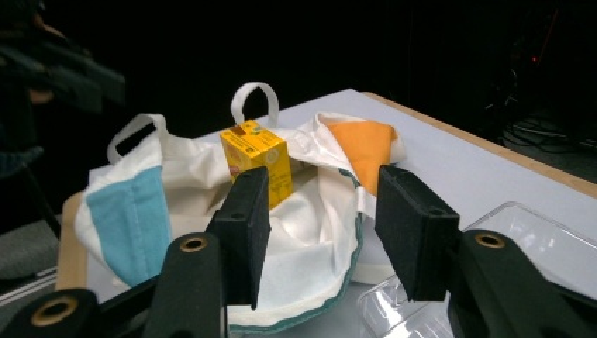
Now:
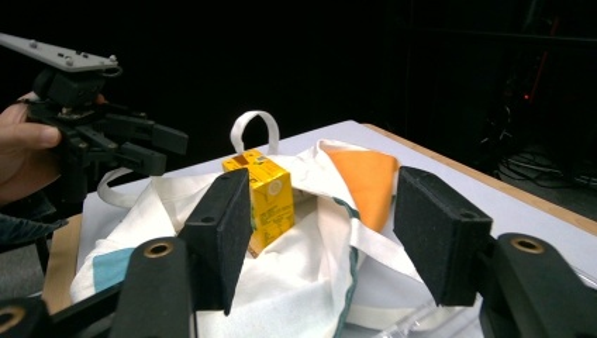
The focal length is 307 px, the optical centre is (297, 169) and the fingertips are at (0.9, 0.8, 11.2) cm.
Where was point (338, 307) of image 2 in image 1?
[340, 268]
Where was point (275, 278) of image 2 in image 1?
[279, 239]
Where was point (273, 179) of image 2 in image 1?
[270, 148]
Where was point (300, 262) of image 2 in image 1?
[302, 226]
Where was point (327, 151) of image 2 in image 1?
[326, 123]
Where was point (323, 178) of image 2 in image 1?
[324, 150]
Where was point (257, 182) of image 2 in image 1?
[254, 151]
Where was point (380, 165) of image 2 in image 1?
[378, 134]
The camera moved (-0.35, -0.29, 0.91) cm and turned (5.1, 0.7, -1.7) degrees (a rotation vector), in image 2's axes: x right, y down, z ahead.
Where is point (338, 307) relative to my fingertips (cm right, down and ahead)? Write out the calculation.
In image 1: (340, 268)
Lens distortion: small
With the camera's turn undone = (340, 268) rotated by (-5.1, -0.7, 1.7) degrees = (334, 300)
Shift in y = 300 - 307 = -7 px, too small to triangulate
Depth ≈ 22.2 cm
Right of the camera = (x - centre x) * depth / focal length = (338 - 297) * 22.2 / 307 = 3.0 cm
Down from the camera = (y - centre y) * depth / focal length = (307 - 169) * 22.2 / 307 = 10.0 cm
From the fingertips = (right, down, depth) - fingertips = (3.0, 10.0, 22.2) - (0.9, 0.8, 11.2) = (2.1, 9.2, 11.0) cm
Between the fingers? no
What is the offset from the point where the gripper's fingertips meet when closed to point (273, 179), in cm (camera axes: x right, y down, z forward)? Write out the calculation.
In image 1: (270, 148)
Lens distortion: small
With the camera's turn undone = (270, 148) rotated by (-5.1, -0.7, 1.7) degrees = (267, 175)
Shift in x = 267 - 273 = -6 px, too small to triangulate
Depth ≈ 27.1 cm
Right of the camera = (x - centre x) * depth / focal length = (273 - 297) * 27.1 / 307 = -2.1 cm
Down from the camera = (y - centre y) * depth / focal length = (179 - 169) * 27.1 / 307 = 0.9 cm
From the fingertips = (right, down, depth) - fingertips = (-2.1, 0.9, 27.1) - (0.9, 0.8, 11.2) = (-3.0, 0.1, 15.9) cm
Between the fingers? no
